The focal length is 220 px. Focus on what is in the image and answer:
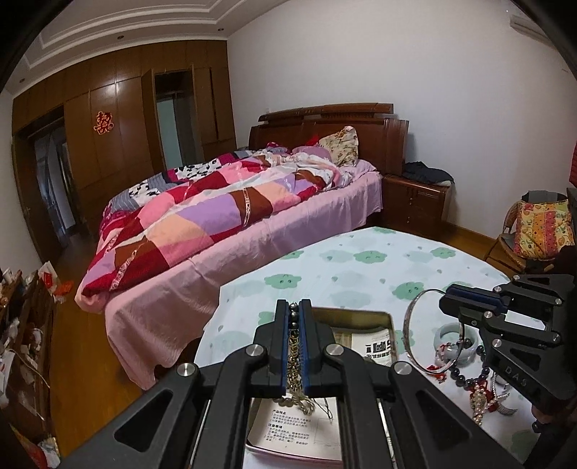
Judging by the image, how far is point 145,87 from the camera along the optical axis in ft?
6.236

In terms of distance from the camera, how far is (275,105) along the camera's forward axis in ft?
8.179

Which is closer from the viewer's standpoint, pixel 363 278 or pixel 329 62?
pixel 363 278

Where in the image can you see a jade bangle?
(451, 336)

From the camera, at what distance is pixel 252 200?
3.391 ft

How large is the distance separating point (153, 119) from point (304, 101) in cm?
197.9

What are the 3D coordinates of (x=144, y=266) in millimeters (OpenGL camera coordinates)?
(-538, -63, -684)

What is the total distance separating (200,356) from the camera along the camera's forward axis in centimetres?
30.6

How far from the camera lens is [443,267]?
0.395 m

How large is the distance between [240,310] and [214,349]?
84mm

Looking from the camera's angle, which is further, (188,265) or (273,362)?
(188,265)

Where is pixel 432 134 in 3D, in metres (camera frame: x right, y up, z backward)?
(1.211, 0.983, -1.431)

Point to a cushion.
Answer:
(541, 231)

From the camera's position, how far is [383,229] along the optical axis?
54.5cm

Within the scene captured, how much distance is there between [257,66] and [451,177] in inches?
112.40

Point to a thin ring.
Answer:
(418, 332)

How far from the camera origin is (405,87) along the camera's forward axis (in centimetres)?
136.6

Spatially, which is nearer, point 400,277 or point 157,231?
point 400,277

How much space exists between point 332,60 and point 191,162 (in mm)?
2693

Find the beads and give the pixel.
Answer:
[295,355]

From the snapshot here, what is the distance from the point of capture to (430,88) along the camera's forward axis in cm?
122.3

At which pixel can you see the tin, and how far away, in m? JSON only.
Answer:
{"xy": [386, 318], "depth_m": 0.278}
